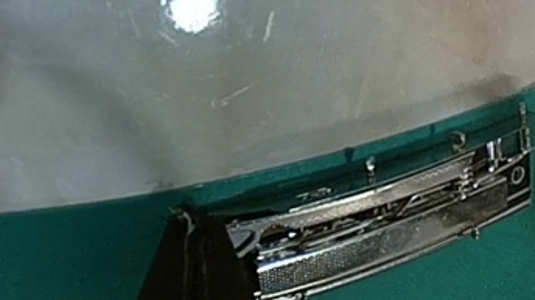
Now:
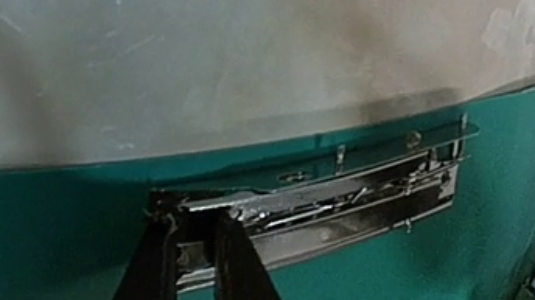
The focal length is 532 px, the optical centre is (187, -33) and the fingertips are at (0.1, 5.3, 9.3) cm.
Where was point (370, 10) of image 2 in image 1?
[485, 16]
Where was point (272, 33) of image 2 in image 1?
[402, 43]
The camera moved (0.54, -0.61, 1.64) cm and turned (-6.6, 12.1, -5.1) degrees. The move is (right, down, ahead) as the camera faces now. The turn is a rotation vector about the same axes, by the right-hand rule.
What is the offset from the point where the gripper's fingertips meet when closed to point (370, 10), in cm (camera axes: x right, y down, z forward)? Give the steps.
In image 1: (485, 16)
Lens distortion: too large to triangulate
Depth by eye ≈ 11.4 cm
Right of the camera ≈ 4.1 cm
Down from the camera ≈ 1.0 cm
Offset = (right, down, depth) - fingertips = (4.1, 1.0, 11.4) - (0.1, 5.3, 9.3) = (4.0, -4.3, 2.1) cm
Is that point where the fingertips would close? no
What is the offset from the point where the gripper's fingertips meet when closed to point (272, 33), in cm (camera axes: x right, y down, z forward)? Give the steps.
In image 1: (402, 43)
Lens distortion: too large to triangulate
Depth by eye ≈ 10.3 cm
Right of the camera = (x - centre x) · depth / focal length = (272 - 187) · 10.3 / 532 = 1.6 cm
Down from the camera = (y - centre y) · depth / focal length = (33 - (-33)) · 10.3 / 532 = 1.3 cm
Offset = (right, down, depth) - fingertips = (1.6, 1.3, 10.3) - (0.1, 5.3, 9.3) = (1.5, -4.0, 1.0) cm
Is that point where the fingertips would close? no
